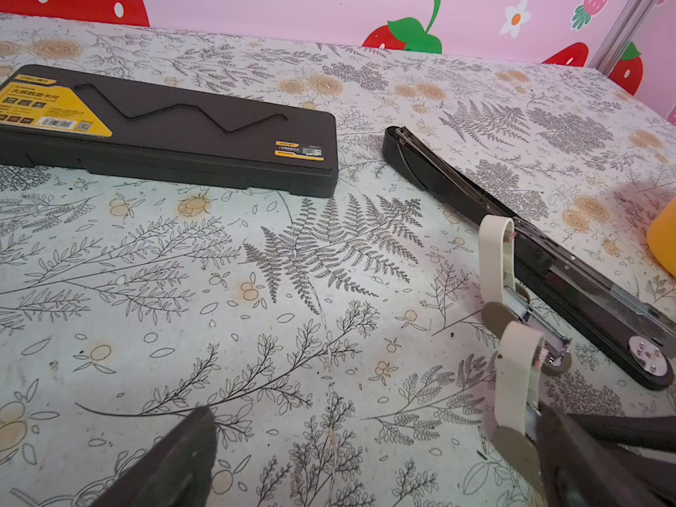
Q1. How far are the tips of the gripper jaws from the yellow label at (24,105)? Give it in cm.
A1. 32 cm

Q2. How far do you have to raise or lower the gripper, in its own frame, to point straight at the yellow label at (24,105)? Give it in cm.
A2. 4 cm up

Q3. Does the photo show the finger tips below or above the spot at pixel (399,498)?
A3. above

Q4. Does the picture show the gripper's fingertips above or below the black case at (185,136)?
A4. below

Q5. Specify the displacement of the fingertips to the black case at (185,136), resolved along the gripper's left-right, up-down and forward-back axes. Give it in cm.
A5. 14 cm to the left, then 2 cm up, then 21 cm forward

